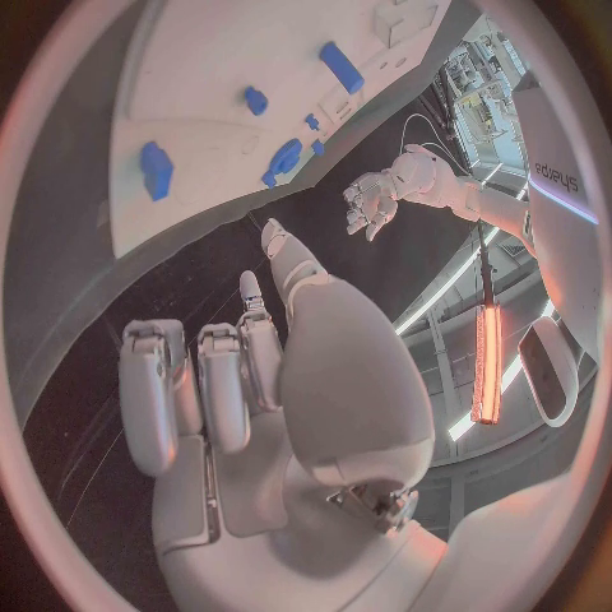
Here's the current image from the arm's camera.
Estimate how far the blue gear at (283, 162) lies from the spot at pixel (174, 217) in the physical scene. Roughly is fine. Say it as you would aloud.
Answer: Seventeen centimetres
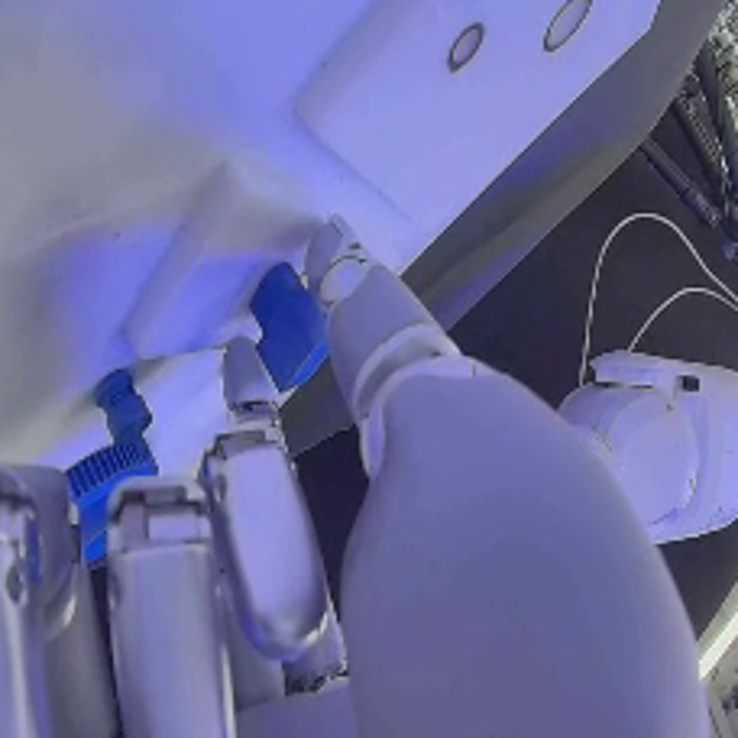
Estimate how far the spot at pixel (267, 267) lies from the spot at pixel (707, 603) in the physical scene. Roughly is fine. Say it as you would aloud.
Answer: One hundred fifty-two centimetres
